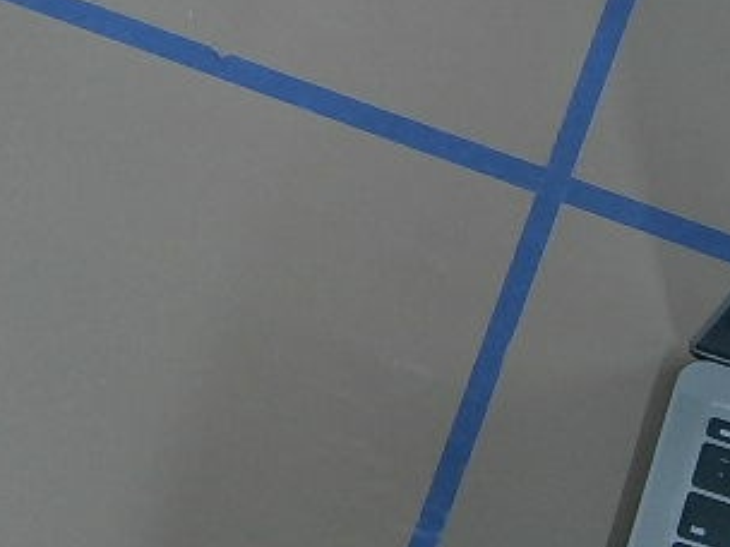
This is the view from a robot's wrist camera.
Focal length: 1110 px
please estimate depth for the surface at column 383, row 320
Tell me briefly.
The range from the camera to the surface at column 383, row 320 is 41.3 centimeters.

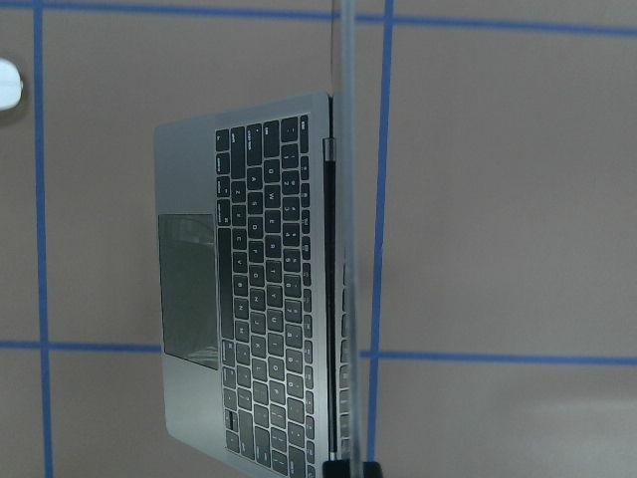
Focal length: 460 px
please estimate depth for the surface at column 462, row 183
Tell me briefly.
The range from the camera to the surface at column 462, row 183 is 54.2 centimeters.

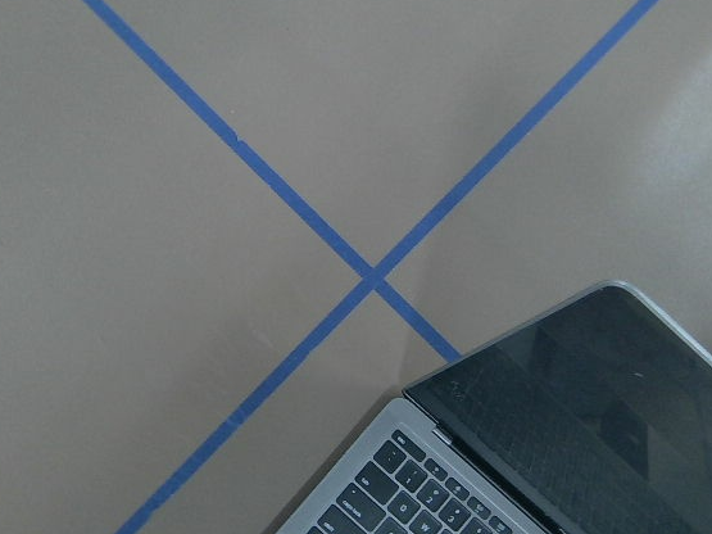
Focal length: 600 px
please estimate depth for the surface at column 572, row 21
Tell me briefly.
The range from the camera to the surface at column 572, row 21 is 42.3 centimeters.

